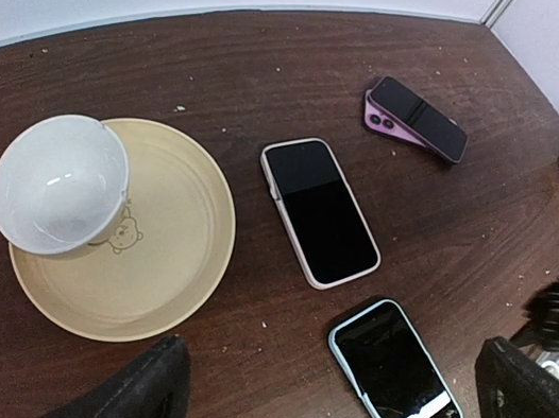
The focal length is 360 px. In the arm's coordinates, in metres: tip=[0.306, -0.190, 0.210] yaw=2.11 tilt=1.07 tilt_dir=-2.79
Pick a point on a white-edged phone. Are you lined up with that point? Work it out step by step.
White-edged phone: at (319, 211)
Where the gripper would land if lowered vertically: (251, 380)
Error right in the image ≈ 0.047 m
Error up in the image ≈ 0.158 m
Image right, in the arm's axes = (cos(yaw), sin(yaw)) = (cos(2.11), sin(2.11)) = (-0.513, 0.858)
Image up, in the arm's axes = (-sin(yaw), cos(yaw)) = (-0.858, -0.513)
Move = error right × image right + error up × image up = 0.047 × (-0.513, 0.858) + 0.158 × (-0.858, -0.513) = (-0.160, -0.041) m
New position = tip + move = (0.306, -0.190) + (-0.160, -0.041) = (0.146, -0.231) m
Length of the move = √((-0.160)² + (-0.041)²) = 0.165 m
Lined up (within 0.02 m)? 0.165 ≥ 0.02, so no
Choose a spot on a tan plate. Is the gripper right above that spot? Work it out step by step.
Tan plate: at (182, 262)
Where the gripper would land if lowered vertically: (251, 380)
Error right in the image ≈ -0.068 m
Error up in the image ≈ 0.089 m
Image right, in the arm's axes = (cos(yaw), sin(yaw)) = (cos(2.11), sin(2.11)) = (-0.513, 0.858)
Image up, in the arm's axes = (-sin(yaw), cos(yaw)) = (-0.858, -0.513)
Move = error right × image right + error up × image up = -0.068 × (-0.513, 0.858) + 0.089 × (-0.858, -0.513) = (-0.041, -0.104) m
New position = tip + move = (0.306, -0.190) + (-0.041, -0.104) = (0.265, -0.294) m
Length of the move = √((-0.041)² + (-0.104)²) = 0.112 m
Lined up (within 0.02 m)? 0.112 ≥ 0.02, so no
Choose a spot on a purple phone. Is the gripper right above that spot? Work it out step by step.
Purple phone: at (417, 119)
Where the gripper would land if lowered vertically: (251, 380)
Error right in the image ≈ 0.172 m
Error up in the image ≈ 0.315 m
Image right, in the arm's axes = (cos(yaw), sin(yaw)) = (cos(2.11), sin(2.11)) = (-0.513, 0.858)
Image up, in the arm's axes = (-sin(yaw), cos(yaw)) = (-0.858, -0.513)
Move = error right × image right + error up × image up = 0.172 × (-0.513, 0.858) + 0.315 × (-0.858, -0.513) = (-0.359, -0.014) m
New position = tip + move = (0.306, -0.190) + (-0.359, -0.014) = (-0.053, -0.204) m
Length of the move = √((-0.359)² + (-0.014)²) = 0.359 m
Lined up (within 0.02 m)? 0.359 ≥ 0.02, so no
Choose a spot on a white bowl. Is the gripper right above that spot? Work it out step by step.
White bowl: at (57, 183)
Where the gripper would land if lowered vertically: (251, 380)
Error right in the image ≈ -0.190 m
Error up in the image ≈ 0.123 m
Image right, in the arm's axes = (cos(yaw), sin(yaw)) = (cos(2.11), sin(2.11)) = (-0.513, 0.858)
Image up, in the arm's axes = (-sin(yaw), cos(yaw)) = (-0.858, -0.513)
Move = error right × image right + error up × image up = -0.190 × (-0.513, 0.858) + 0.123 × (-0.858, -0.513) = (-0.008, -0.226) m
New position = tip + move = (0.306, -0.190) + (-0.008, -0.226) = (0.298, -0.416) m
Length of the move = √((-0.008)² + (-0.226)²) = 0.226 m
Lined up (within 0.02 m)? 0.226 ≥ 0.02, so no
